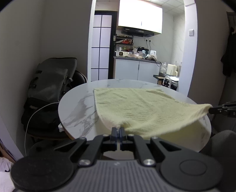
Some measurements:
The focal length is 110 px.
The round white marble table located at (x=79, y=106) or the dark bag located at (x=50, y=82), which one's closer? round white marble table
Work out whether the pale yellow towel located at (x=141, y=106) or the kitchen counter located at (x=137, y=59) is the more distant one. kitchen counter
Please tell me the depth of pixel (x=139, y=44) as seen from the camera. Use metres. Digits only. 2.355
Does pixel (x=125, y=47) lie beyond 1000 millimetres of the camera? Yes
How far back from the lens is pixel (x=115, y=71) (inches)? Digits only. 84.5
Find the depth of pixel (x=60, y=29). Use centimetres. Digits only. 70.6
